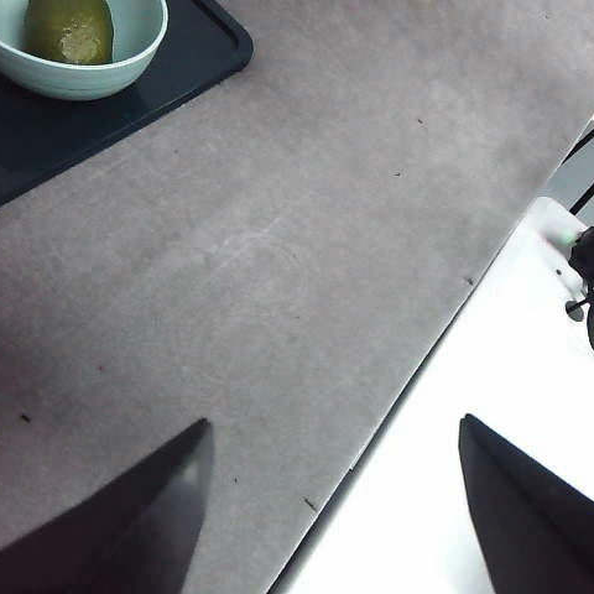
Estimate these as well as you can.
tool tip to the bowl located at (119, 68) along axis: 0.260 meters
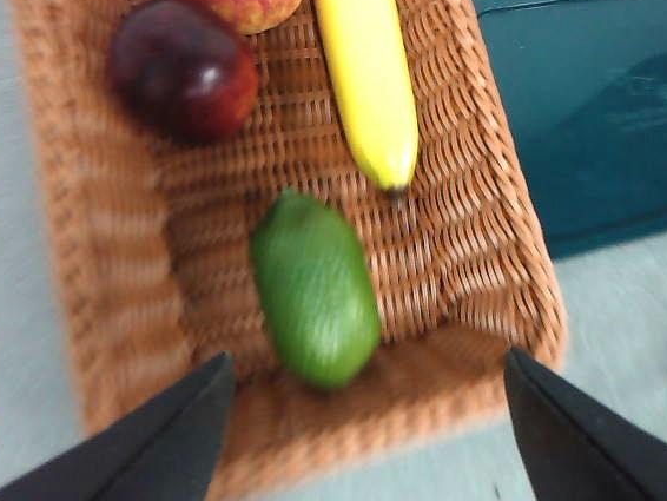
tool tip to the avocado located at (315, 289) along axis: 0.091 meters
